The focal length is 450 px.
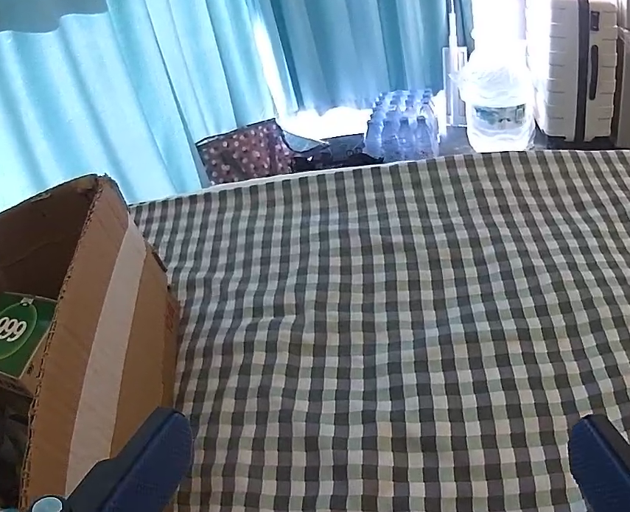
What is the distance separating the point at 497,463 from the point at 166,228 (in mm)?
398

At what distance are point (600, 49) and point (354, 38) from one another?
1.038m

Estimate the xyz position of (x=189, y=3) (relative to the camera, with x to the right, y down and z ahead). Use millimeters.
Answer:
(-465, -878, 1378)

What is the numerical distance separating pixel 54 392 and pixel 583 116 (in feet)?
5.661

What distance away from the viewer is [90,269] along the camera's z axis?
0.815 feet

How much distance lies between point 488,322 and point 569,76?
1.429 meters

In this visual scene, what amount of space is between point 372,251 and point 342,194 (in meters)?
0.080

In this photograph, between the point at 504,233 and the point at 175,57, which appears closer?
the point at 504,233

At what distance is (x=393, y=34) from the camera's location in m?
1.797

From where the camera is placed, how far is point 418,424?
0.863ft

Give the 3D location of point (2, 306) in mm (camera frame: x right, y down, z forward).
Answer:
(-271, 38, 322)

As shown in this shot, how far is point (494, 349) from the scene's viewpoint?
0.287 metres

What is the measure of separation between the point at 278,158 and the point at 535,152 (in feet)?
4.540

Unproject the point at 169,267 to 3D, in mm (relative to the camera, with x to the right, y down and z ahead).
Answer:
(-145, 10, 436)

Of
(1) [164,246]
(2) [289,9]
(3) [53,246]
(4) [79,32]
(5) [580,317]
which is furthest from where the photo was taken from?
(2) [289,9]

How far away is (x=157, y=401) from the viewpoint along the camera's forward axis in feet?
0.939

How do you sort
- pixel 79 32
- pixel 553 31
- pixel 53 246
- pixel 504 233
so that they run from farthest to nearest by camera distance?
pixel 553 31, pixel 79 32, pixel 504 233, pixel 53 246

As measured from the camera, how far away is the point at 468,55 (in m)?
1.717

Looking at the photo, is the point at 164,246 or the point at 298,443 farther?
the point at 164,246

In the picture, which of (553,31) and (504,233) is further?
(553,31)

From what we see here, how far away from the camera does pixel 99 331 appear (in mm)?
239

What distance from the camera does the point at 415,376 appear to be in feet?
0.955

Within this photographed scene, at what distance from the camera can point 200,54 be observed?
1502 mm
